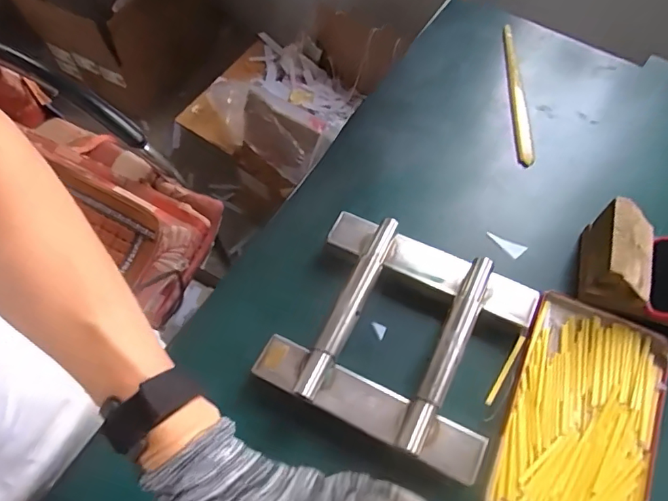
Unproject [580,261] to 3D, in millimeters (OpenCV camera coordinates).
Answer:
(238, 10, 483)

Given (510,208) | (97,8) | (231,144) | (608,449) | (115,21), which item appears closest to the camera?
(608,449)

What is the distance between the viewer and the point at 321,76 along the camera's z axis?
119.0cm

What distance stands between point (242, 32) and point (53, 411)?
1.278 metres

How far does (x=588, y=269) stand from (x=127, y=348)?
39.9cm

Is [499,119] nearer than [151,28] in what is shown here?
Yes

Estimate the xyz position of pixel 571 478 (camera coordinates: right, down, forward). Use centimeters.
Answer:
(18.9, 18.2, 39.8)

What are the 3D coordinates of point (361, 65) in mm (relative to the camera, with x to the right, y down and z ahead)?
(65, -438, 1180)

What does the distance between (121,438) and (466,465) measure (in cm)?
25.3

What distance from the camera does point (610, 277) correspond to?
42.5 centimetres

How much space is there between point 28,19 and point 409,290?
1372 millimetres

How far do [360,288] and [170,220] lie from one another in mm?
413

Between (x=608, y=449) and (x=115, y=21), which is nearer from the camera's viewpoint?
(x=608, y=449)

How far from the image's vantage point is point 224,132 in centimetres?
109.8

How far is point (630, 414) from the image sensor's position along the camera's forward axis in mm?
418

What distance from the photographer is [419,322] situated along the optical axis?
17.98 inches

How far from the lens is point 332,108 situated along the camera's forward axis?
1172mm

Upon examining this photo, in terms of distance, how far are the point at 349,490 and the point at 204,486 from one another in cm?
8.1

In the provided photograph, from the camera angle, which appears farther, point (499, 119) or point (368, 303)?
point (499, 119)

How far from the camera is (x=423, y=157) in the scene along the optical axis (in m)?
0.544

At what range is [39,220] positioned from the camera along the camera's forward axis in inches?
10.82

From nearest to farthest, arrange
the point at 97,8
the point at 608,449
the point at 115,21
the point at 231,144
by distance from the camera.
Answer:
the point at 608,449, the point at 231,144, the point at 97,8, the point at 115,21

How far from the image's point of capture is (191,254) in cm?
76.3
